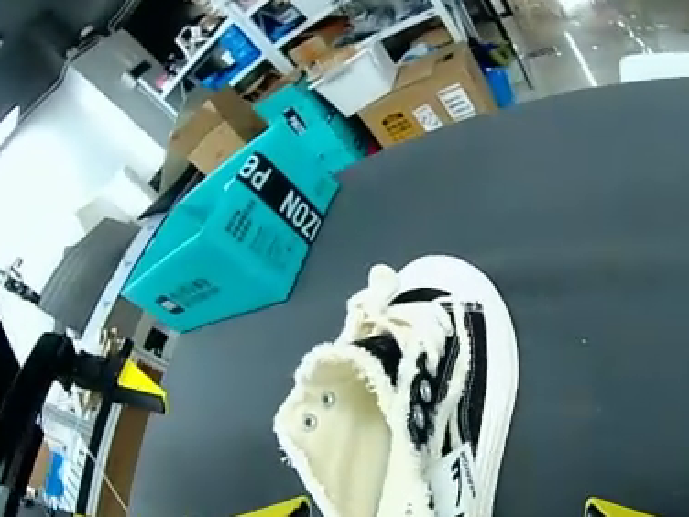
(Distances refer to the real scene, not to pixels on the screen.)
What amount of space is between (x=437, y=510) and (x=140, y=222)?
331.3 cm

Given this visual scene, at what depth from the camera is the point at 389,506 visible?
0.200 meters

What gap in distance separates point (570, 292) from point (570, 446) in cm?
11.6

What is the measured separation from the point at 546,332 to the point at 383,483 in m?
0.152

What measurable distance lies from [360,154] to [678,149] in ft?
5.295

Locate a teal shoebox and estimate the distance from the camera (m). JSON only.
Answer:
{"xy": [242, 228], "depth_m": 0.457}

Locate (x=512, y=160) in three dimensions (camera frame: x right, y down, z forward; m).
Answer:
(0.177, -0.118, 0.395)

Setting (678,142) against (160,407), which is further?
(678,142)

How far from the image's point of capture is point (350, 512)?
0.613 ft

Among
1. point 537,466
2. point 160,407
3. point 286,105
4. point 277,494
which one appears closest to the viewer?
point 537,466

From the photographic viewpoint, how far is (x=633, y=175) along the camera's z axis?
278 millimetres

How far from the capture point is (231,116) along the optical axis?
6.623 ft

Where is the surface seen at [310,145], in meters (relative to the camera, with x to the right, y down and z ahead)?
(-0.177, -0.533, 1.769)

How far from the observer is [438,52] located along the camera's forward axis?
170.3 centimetres

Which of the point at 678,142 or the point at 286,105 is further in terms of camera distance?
the point at 286,105

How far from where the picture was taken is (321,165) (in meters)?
0.590

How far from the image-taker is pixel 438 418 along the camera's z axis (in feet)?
0.570

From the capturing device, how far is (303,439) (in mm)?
196
